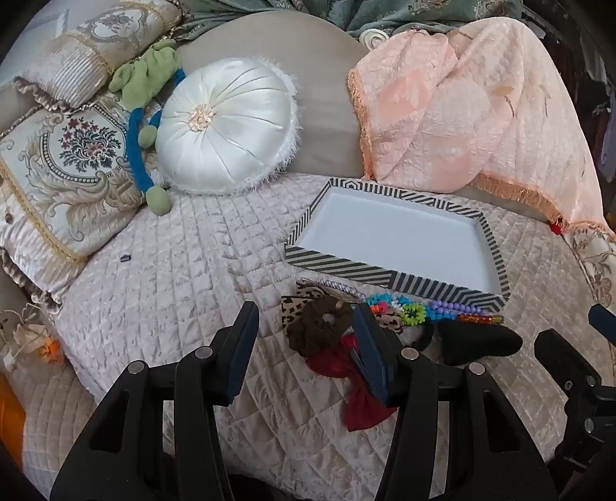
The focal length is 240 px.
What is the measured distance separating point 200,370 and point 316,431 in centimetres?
17.8

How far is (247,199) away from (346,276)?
29.4 centimetres

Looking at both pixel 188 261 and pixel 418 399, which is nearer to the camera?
pixel 418 399

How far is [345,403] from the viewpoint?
194 millimetres

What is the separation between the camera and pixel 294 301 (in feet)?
0.876

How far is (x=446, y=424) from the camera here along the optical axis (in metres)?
0.160

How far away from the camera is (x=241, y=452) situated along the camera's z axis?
0.169m

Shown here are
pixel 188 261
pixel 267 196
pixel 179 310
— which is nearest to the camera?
pixel 179 310

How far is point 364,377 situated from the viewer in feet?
0.651

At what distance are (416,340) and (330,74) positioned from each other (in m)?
0.598

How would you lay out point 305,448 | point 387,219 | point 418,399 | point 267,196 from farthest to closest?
point 267,196, point 387,219, point 305,448, point 418,399

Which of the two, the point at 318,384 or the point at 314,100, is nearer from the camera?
the point at 318,384

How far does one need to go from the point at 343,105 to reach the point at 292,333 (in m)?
0.533

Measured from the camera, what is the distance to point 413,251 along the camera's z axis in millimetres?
351

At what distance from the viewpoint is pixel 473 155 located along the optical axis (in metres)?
0.416

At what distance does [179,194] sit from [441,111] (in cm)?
67.8

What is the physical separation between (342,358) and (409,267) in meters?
0.182

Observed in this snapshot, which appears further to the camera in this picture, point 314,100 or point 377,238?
point 314,100

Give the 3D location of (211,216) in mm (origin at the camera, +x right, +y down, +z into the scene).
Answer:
(-186, -72, 446)

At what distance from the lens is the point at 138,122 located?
45.5 centimetres

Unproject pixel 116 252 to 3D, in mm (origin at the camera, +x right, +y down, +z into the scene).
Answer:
(-391, -2, 380)

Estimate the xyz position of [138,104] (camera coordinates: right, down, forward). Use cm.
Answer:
(-47.8, -42.6, 45.7)

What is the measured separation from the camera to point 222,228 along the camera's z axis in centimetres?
41.3
